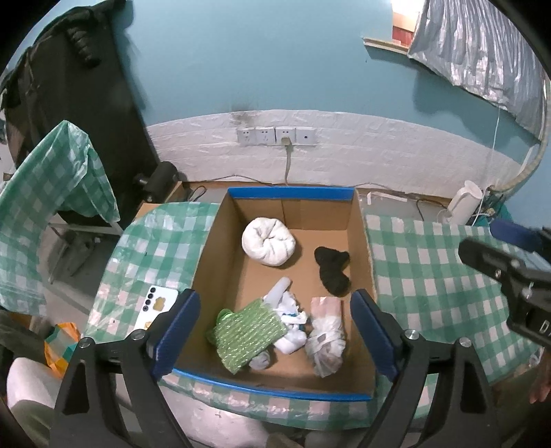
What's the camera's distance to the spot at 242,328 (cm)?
27.9 cm
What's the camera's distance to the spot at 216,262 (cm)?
32.4 cm
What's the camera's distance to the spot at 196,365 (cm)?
24.0 cm
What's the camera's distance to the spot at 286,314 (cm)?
29.2 cm
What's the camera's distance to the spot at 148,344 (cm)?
6.2 cm
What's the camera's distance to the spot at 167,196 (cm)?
94.3 cm
